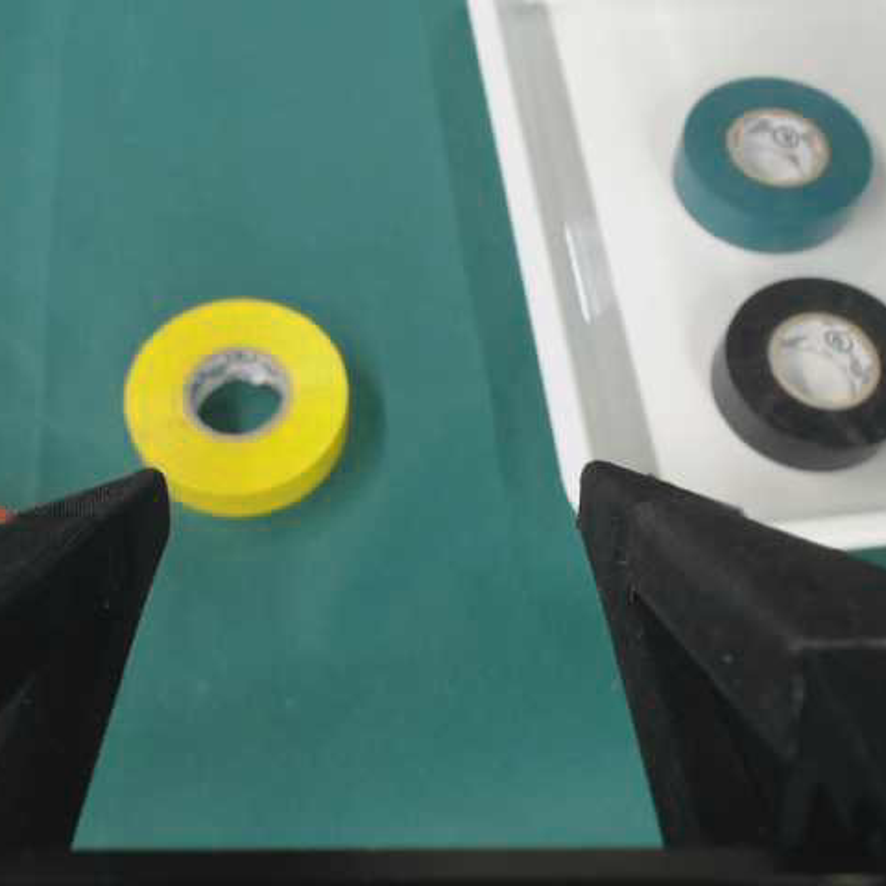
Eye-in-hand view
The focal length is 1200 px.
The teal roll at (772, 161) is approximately 6.6 cm in width.
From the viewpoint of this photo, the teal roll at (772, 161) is 44.2 cm away.
